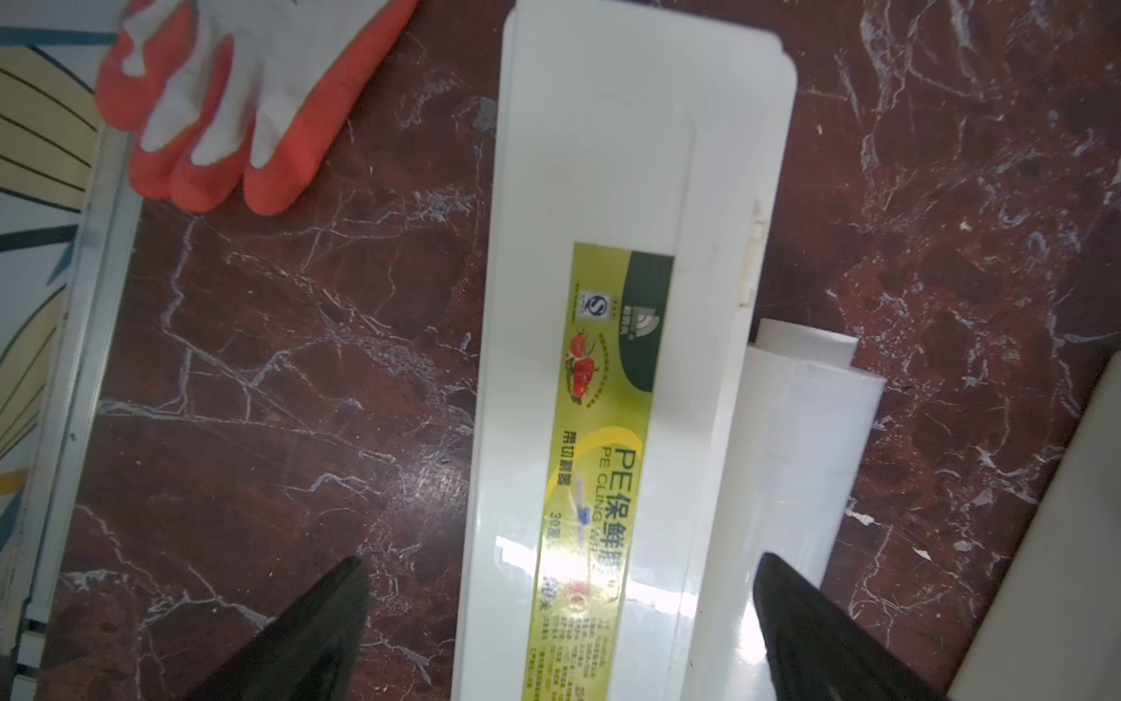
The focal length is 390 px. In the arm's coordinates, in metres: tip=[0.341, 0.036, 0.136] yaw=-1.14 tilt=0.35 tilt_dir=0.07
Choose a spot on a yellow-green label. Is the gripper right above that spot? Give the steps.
Yellow-green label: pixel (606, 426)
Going straight down, the gripper lands at: (547, 505)
Gap right in the image ~ 0.018 m
Gap up in the image ~ 0.025 m
Image right, in the arm's axes = (cos(yaw), sin(yaw)) = (cos(-1.14), sin(-1.14)) = (0.418, -0.909)
Image up, in the arm's axes = (-sin(yaw), cos(yaw)) = (0.909, 0.418)
Move = gap right * image right + gap up * image up = 0.018 * (0.418, -0.909) + 0.025 * (0.909, 0.418) = (0.030, -0.006) m
Goal = tip + move = (0.341, 0.036) + (0.030, -0.006) = (0.371, 0.030) m
Length of the move = sqrt(0.030**2 + (-0.006)**2) = 0.031 m
Lined up (within 0.02 m)? 0.031 >= 0.02, so no
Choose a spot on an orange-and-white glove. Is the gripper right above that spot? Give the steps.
Orange-and-white glove: pixel (243, 101)
Going straight down, the gripper lands at: (547, 505)
Gap right in the image ~ -0.116 m
Gap up in the image ~ 0.135 m
Image right, in the arm's axes = (cos(yaw), sin(yaw)) = (cos(-1.14), sin(-1.14)) = (0.418, -0.909)
Image up, in the arm's axes = (-sin(yaw), cos(yaw)) = (0.909, 0.418)
Move = gap right * image right + gap up * image up = -0.116 * (0.418, -0.909) + 0.135 * (0.909, 0.418) = (0.074, 0.162) m
Goal = tip + move = (0.341, 0.036) + (0.074, 0.162) = (0.415, 0.198) m
Length of the move = sqrt(0.074**2 + 0.162**2) = 0.178 m
Lined up (within 0.02 m)? 0.178 >= 0.02, so no
